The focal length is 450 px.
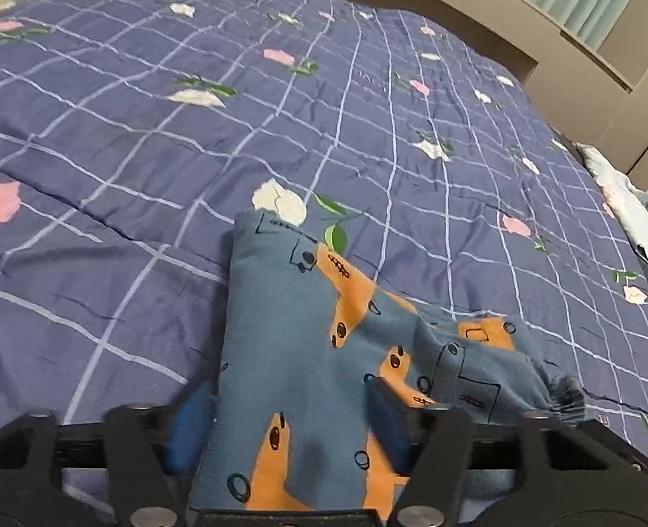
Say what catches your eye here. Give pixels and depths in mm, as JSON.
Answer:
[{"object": "folded pants", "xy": [332, 345], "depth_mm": 223}]

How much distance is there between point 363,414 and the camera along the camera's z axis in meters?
0.21

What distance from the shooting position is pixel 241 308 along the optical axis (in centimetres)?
20.0

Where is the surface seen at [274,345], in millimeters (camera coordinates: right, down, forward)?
(-21, 35, 189)

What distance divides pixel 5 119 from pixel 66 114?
50 mm

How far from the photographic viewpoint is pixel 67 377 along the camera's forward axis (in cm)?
17.1

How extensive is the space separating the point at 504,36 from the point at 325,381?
1881mm

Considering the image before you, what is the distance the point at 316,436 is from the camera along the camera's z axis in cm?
18.4

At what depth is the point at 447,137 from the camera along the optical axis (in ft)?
1.99

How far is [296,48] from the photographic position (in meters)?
0.62

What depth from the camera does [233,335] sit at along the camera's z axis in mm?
188

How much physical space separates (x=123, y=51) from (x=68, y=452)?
44.6cm

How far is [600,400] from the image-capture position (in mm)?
339

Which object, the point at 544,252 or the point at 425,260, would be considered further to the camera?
the point at 544,252

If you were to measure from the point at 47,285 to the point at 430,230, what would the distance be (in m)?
0.32

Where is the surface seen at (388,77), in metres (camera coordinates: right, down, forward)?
(0.110, -0.309, 0.713)

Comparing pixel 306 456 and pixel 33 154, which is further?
pixel 33 154

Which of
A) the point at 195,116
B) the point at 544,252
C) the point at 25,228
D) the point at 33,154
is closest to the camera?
the point at 25,228
